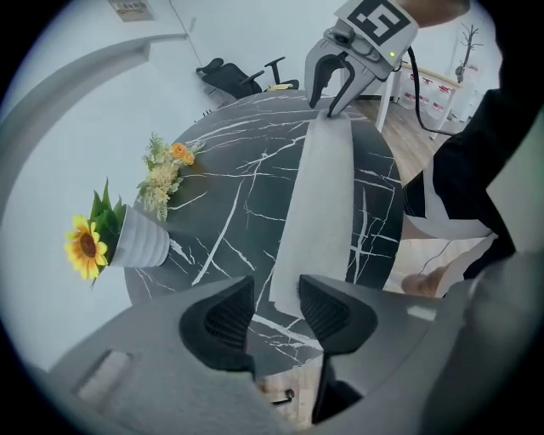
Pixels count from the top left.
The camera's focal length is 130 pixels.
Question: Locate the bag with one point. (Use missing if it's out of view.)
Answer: missing

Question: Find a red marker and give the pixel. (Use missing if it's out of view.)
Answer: missing

Question: What's the straight distance from the spot at x=280, y=243 over to the spot at x=293, y=137? I need it in inches. Leave out the unit.
Answer: 7.6

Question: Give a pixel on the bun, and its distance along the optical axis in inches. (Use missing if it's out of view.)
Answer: missing

Question: distance camera the towel
I need it in inches. Leave out the unit. (Use missing if it's out of view.)
Answer: 5.9

